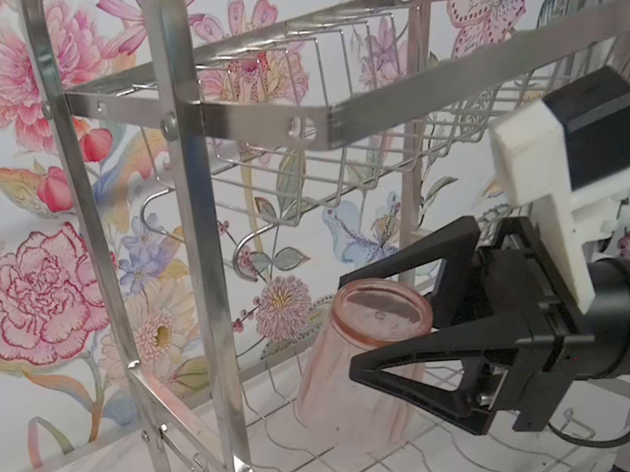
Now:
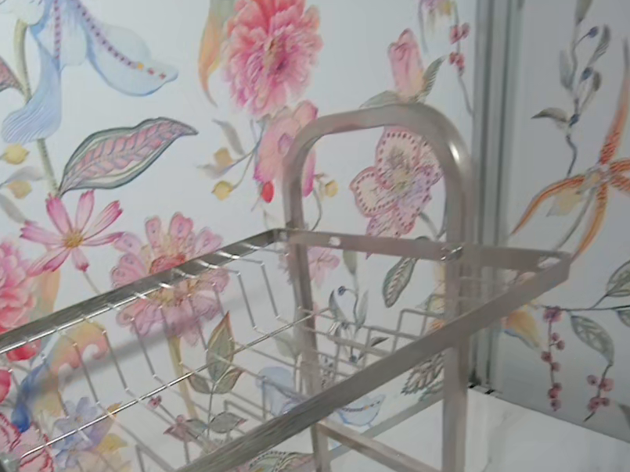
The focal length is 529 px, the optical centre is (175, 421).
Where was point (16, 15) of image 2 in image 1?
out of view
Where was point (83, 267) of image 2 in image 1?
hidden
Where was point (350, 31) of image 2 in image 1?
out of view
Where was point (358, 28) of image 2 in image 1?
out of view
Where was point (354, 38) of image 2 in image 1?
out of view
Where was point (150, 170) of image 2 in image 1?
out of view
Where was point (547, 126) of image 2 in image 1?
out of view
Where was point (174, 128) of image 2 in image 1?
out of view
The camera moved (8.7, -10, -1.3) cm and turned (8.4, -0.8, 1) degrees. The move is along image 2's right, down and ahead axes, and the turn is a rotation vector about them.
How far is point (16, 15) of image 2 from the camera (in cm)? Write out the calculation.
In image 1: out of view, so can't triangulate
Estimated depth ≈ 47.2 cm
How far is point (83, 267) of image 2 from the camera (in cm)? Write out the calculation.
In image 1: hidden, so can't triangulate
Estimated depth ≈ 57.1 cm
